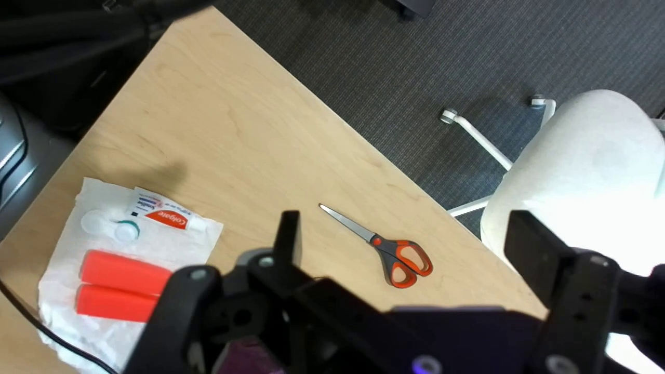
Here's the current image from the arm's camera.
Q1. Verify: width of the Colgate tube at x=169, y=214 > 20 mm?
A1. yes

